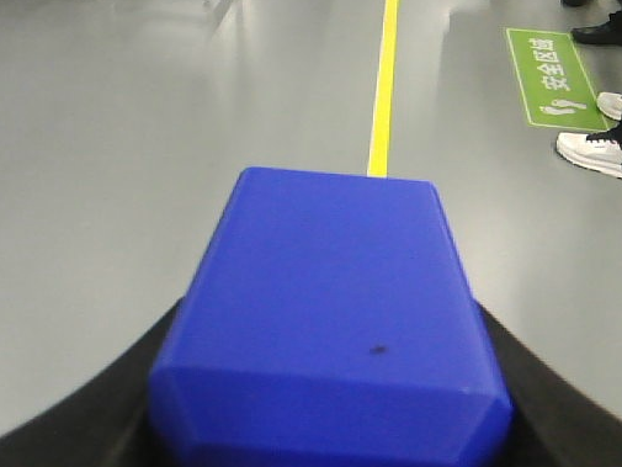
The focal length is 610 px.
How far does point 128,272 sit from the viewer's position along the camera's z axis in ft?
4.79

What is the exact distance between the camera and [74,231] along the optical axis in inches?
61.31

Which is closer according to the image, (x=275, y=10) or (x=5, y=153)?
(x=5, y=153)

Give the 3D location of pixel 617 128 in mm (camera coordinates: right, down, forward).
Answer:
(915, -313, 1788)

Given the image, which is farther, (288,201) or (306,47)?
(306,47)

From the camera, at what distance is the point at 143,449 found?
80mm

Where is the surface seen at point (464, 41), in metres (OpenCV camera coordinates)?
(0.634, -0.794, 2.456)

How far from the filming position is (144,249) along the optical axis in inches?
59.76

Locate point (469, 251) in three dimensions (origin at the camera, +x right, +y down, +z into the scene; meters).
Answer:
(0.405, 0.047, 1.553)

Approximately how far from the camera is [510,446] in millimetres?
82

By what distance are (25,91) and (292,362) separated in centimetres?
221.4

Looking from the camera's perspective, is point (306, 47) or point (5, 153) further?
point (306, 47)

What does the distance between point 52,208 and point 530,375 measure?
1683 millimetres

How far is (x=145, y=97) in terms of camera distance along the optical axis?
203.1 centimetres

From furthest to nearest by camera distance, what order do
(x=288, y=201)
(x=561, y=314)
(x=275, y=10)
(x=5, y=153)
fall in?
(x=275, y=10) > (x=5, y=153) > (x=561, y=314) > (x=288, y=201)

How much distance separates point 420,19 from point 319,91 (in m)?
0.79

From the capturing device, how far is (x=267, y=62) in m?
2.25

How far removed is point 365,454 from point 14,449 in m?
0.04

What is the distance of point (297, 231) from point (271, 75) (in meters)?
2.14

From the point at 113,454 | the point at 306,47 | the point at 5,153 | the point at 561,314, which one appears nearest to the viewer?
the point at 113,454

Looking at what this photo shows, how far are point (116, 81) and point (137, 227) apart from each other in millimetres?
764

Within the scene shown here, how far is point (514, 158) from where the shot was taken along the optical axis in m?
1.86

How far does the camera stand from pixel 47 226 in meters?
1.56
